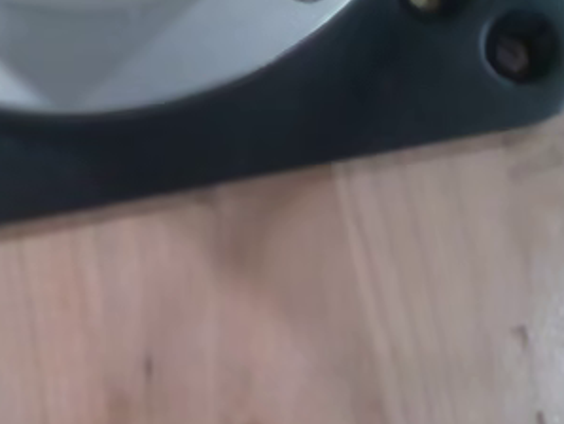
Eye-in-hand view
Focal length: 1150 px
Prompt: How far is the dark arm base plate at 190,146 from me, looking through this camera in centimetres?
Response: 16.5 cm

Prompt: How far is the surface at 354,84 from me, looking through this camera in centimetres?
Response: 18.3 cm

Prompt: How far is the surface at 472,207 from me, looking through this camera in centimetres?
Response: 18.9 cm

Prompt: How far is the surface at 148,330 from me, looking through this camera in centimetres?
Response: 18.0 cm

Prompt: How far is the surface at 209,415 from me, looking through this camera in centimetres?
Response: 18.0 cm

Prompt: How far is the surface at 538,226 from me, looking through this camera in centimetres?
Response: 19.1 cm

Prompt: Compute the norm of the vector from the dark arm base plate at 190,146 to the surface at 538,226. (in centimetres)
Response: 6.2 cm

